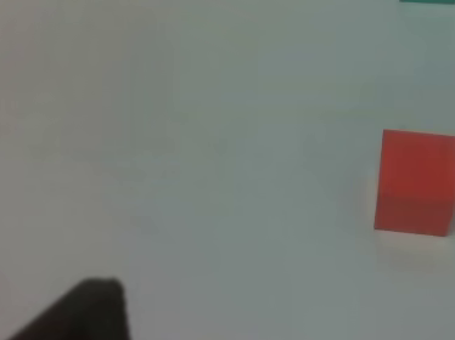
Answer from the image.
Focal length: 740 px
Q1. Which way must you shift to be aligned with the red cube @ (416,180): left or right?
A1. right

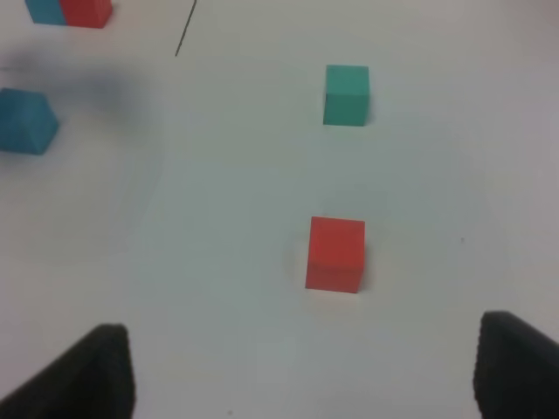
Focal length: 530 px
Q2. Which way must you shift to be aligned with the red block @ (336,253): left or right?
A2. right

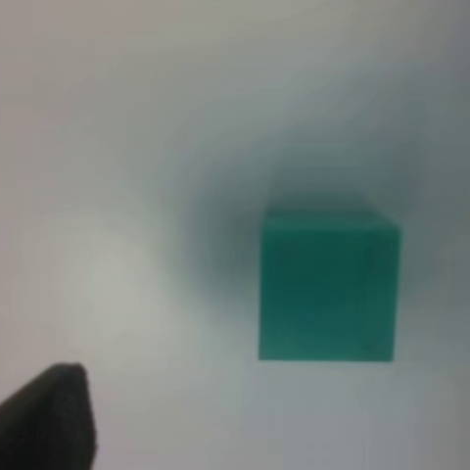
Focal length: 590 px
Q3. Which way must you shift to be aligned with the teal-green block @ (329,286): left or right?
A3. right

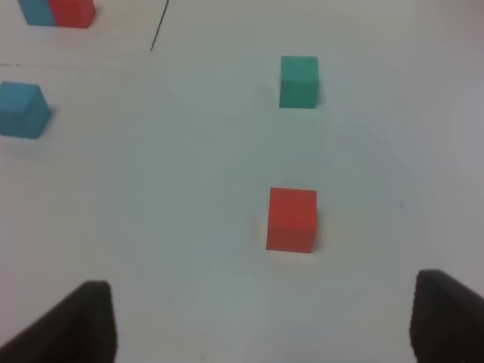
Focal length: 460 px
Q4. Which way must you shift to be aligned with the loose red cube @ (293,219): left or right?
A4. right

